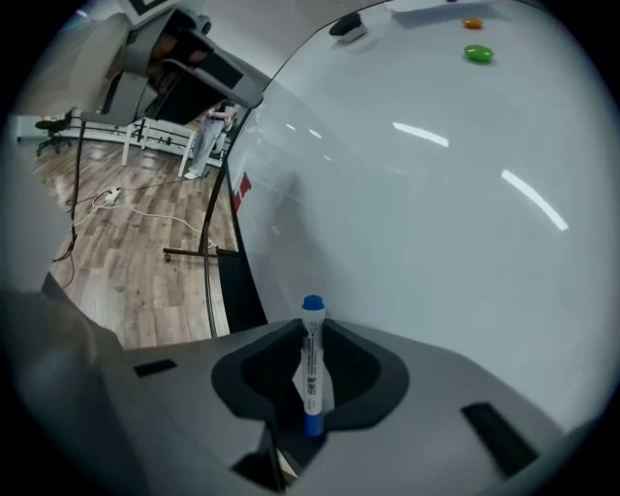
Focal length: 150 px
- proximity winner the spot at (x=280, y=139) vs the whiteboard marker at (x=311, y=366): The whiteboard marker at (x=311, y=366).
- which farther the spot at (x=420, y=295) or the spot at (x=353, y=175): The spot at (x=353, y=175).
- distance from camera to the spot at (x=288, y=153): 8.2 in.
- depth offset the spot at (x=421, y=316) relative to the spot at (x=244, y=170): -11.2 in.
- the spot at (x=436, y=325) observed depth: 2.6 in.
